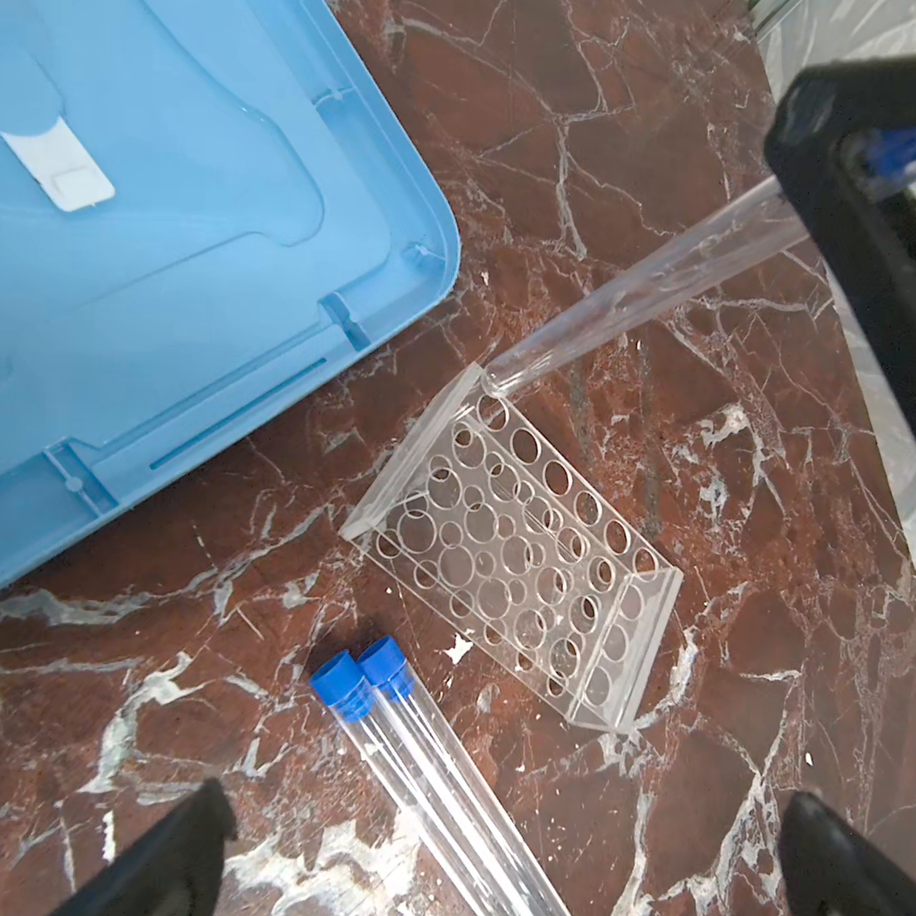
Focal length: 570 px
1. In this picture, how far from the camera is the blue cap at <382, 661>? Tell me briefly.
That's 20.4 cm.
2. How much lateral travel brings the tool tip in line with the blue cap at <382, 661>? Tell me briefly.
Close to 4.0 cm left.
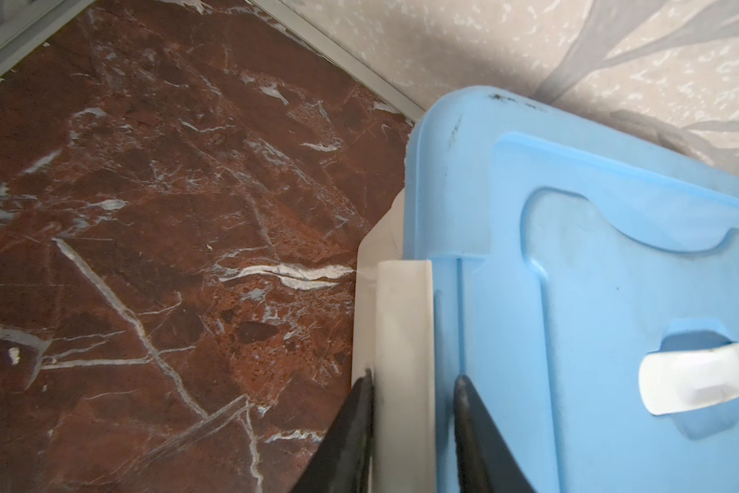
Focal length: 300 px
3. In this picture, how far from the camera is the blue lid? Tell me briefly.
That's 14.4 cm.
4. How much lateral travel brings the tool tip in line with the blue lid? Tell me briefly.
Close to 9.3 cm right.
